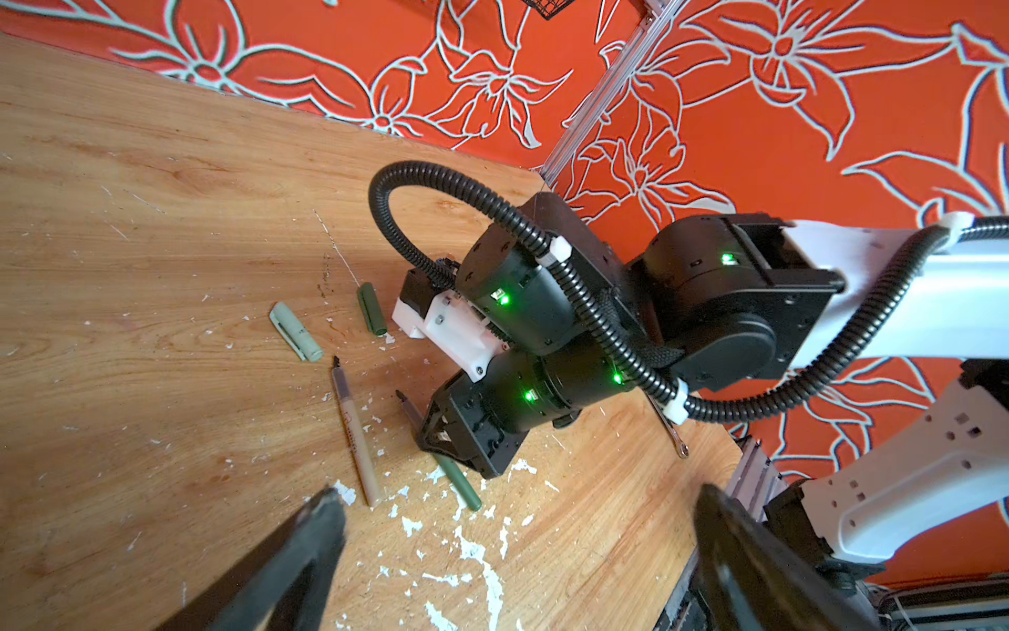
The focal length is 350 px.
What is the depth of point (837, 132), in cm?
57.7
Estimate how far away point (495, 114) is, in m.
0.732
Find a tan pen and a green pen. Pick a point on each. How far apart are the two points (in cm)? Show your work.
Tan pen: at (348, 408), depth ~ 29.5 cm
Green pen: at (474, 502), depth ~ 31.3 cm
Offset in the image plane ~ 13.2 cm
Depth offset = 31.3 - 29.5 = 1.8 cm
Straight-line distance = sqrt(offset in the image plane**2 + depth offset**2) = sqrt(13.2**2 + 1.8**2) = 13.3 cm
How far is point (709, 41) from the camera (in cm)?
68.6
